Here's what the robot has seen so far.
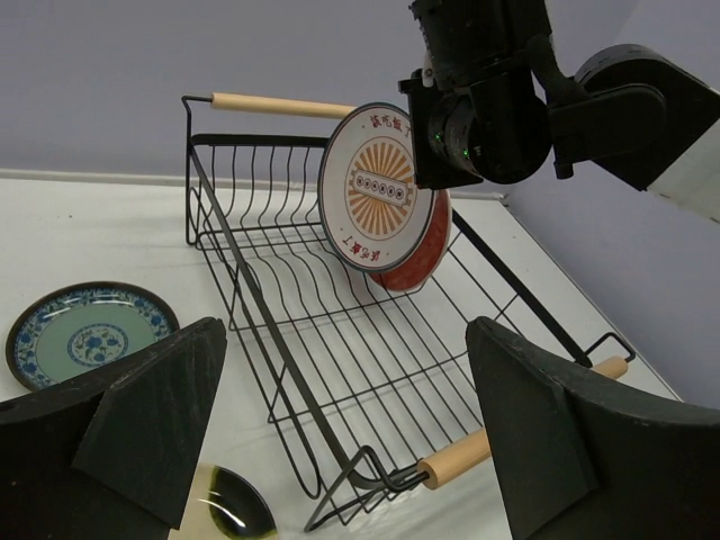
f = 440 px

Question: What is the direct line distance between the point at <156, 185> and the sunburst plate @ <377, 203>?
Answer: 34.6 centimeters

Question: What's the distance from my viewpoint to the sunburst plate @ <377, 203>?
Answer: 54.4 centimeters

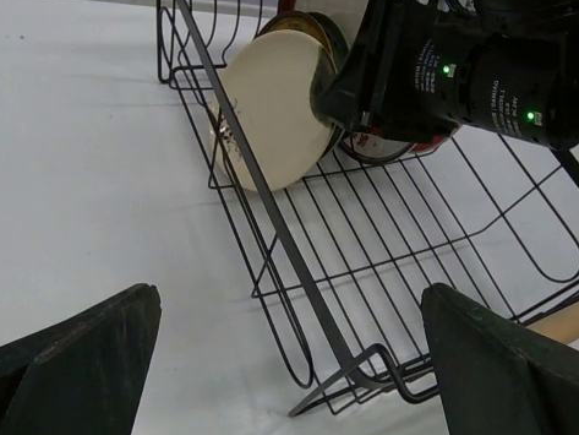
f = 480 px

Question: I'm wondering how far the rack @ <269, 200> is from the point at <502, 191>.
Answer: 41.9 centimeters

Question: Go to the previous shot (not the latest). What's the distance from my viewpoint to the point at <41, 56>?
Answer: 51.1 centimeters

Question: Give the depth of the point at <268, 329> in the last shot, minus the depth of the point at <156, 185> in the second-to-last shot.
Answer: -23.4 centimeters

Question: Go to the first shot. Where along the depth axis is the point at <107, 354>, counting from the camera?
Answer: 44.0 centimeters

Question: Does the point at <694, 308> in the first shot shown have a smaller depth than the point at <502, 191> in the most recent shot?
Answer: no

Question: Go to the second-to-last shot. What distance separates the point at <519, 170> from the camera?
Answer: 27.4 centimeters

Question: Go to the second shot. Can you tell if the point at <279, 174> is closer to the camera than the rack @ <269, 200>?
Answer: no

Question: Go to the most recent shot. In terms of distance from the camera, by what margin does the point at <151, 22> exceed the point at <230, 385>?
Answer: 21.1 centimeters

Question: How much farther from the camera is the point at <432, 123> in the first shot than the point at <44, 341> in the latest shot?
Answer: 23.6 centimeters

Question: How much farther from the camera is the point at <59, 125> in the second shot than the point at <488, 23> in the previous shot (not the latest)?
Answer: 23.0 centimeters

